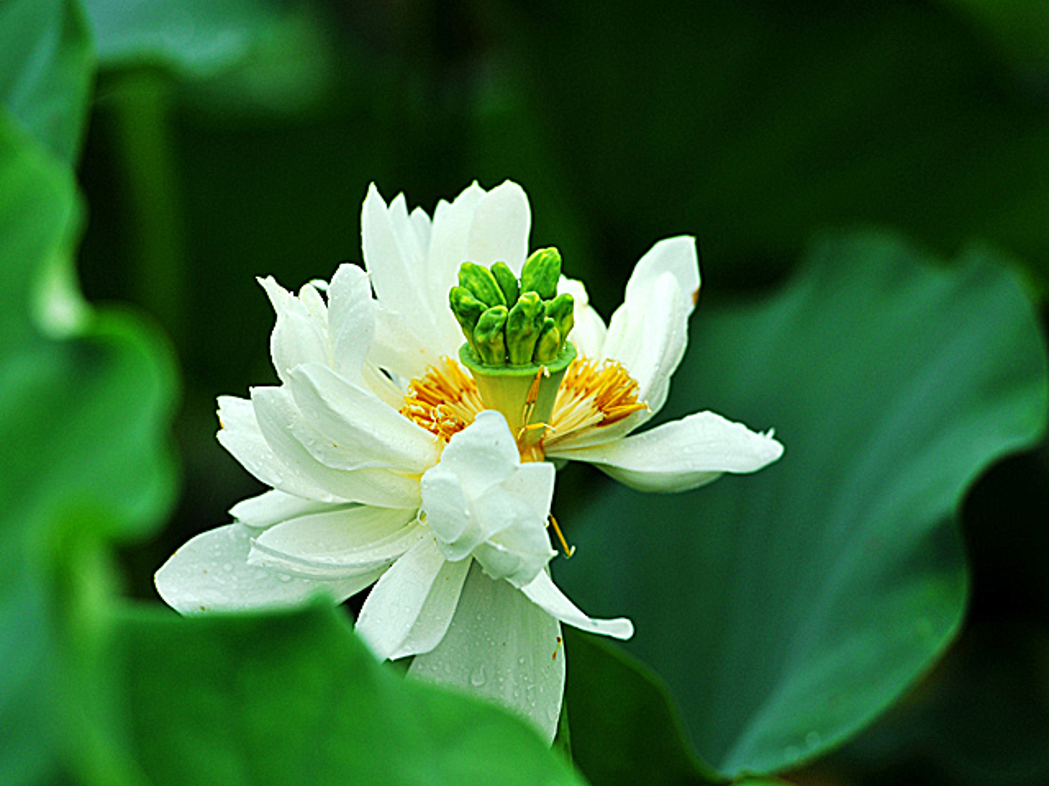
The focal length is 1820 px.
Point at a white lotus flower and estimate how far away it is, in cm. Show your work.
Location: (446, 447)
Endpoints: (181, 609), (697, 261)
Apparent size = sqrt((697 - 181)^2 + (609 - 261)^2) = 622 px
Actual size: about 14.8 cm
Distance = focal length * actual size / apparent size = 1820 * 14.8 / 622 = 43.3 cm
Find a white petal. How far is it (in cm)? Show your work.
Location: (681, 454)
Endpoints: (551, 456), (782, 446)
Apparent size = sqrt((782 - 551)^2 + (456 - 446)^2) = 231 px
Actual size: about 5.6 cm
Distance = focal length * actual size / apparent size = 1820 * 5.6 / 231 = 44.1 cm
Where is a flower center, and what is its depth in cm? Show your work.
Location: (564, 420)
Endpoints: (400, 410), (643, 403)
Apparent size = sqrt((643 - 400)^2 + (410 - 403)^2) = 243 px
Actual size: about 6.0 cm
Distance = focal length * actual size / apparent size = 1820 * 6.0 / 243 = 44.9 cm
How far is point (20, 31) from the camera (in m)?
0.594
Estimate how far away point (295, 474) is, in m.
0.423
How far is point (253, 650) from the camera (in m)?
0.356
